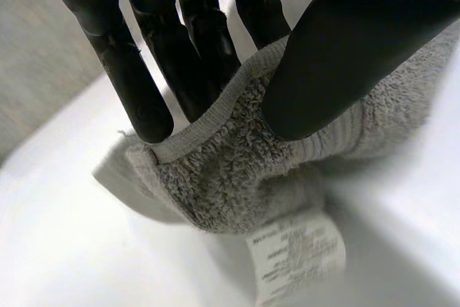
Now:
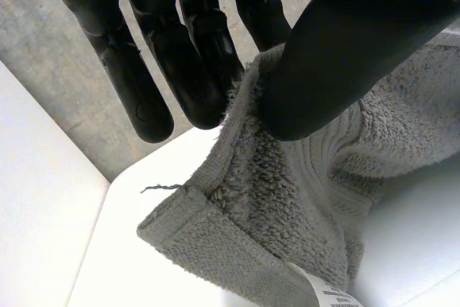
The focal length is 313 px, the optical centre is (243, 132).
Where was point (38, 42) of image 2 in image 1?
out of view
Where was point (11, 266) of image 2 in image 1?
out of view
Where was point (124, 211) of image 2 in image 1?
[18, 196]
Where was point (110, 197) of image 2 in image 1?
[1, 184]
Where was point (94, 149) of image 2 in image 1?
out of view
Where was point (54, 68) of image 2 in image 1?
out of view
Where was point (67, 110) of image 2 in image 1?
out of view
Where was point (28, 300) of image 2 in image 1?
out of view
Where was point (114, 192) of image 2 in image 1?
[4, 178]
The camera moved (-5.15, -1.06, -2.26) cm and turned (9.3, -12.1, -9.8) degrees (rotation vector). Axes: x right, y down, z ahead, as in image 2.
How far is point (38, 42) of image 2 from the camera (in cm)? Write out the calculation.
Same point in image 1: out of view, so can't triangulate
Depth ≈ 57.7 cm
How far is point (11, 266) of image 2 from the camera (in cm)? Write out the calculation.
Same point in image 1: out of view, so can't triangulate
Depth ≈ 37.4 cm
